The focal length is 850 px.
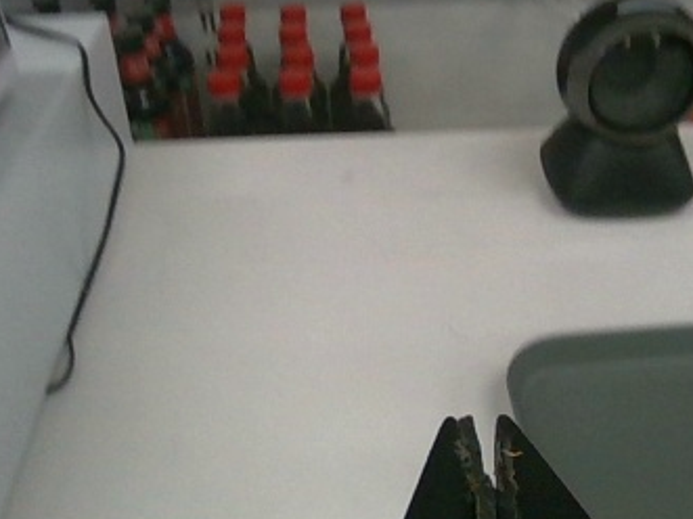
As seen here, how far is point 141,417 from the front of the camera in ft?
1.350

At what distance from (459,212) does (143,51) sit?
0.502m

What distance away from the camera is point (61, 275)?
17.36 inches

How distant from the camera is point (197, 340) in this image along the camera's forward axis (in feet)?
1.496

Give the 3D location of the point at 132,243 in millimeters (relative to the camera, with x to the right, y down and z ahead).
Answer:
(-131, -10, 533)

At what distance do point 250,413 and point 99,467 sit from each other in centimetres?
7.1

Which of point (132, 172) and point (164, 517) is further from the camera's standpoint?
point (132, 172)

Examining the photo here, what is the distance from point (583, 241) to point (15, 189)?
320 mm

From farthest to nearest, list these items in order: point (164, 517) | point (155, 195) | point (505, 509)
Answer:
point (155, 195), point (164, 517), point (505, 509)

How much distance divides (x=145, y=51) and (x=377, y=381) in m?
0.636

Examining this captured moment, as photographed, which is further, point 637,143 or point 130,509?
point 637,143

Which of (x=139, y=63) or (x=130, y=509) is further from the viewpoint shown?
(x=139, y=63)

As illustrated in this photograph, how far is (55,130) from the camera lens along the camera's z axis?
44.7cm

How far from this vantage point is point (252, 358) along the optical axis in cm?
44.2

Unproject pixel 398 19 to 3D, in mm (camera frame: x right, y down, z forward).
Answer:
(64, -294, 1036)

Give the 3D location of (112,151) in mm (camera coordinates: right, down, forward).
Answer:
(-149, -69, 550)

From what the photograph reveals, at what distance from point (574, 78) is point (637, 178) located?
7.9 cm

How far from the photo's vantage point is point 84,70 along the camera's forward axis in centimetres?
49.8

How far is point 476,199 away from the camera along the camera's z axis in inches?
22.04

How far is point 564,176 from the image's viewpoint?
0.539 m

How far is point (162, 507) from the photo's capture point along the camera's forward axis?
0.368 meters

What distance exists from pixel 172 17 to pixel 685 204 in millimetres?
690

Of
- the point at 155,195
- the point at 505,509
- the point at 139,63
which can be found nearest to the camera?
the point at 505,509
